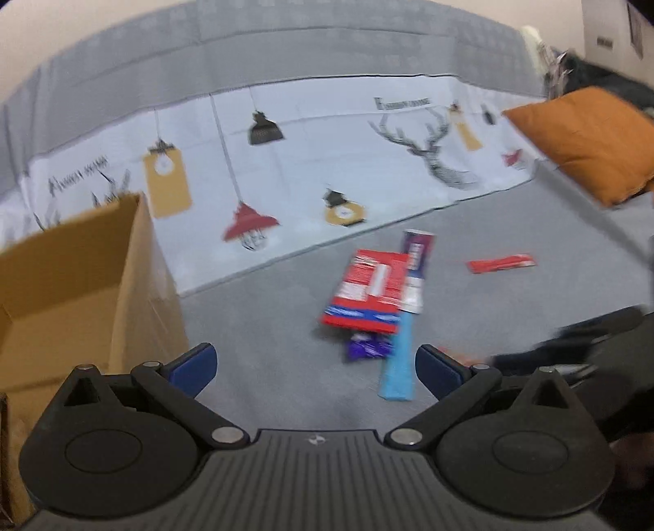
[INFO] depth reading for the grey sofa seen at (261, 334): 286 mm
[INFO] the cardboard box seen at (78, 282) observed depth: 283 mm
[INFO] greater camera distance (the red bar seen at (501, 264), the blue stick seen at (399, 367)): The red bar
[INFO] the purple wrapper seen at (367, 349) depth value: 248 mm
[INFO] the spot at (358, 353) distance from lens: 248 mm
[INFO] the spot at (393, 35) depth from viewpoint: 513 mm
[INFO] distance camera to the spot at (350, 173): 470 mm
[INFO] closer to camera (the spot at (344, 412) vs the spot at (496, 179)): The spot at (344, 412)
